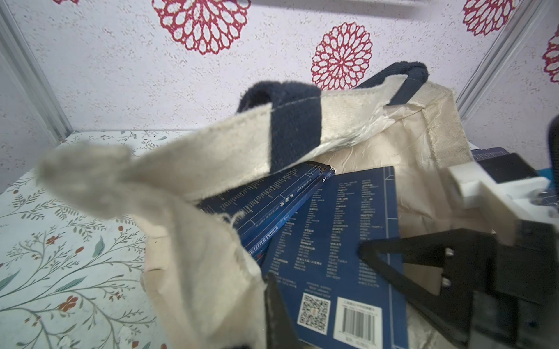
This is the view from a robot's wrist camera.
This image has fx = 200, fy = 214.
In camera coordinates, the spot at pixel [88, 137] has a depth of 0.471 metres.
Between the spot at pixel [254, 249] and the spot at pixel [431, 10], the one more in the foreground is the spot at pixel [254, 249].
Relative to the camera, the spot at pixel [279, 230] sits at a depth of 0.237 metres.
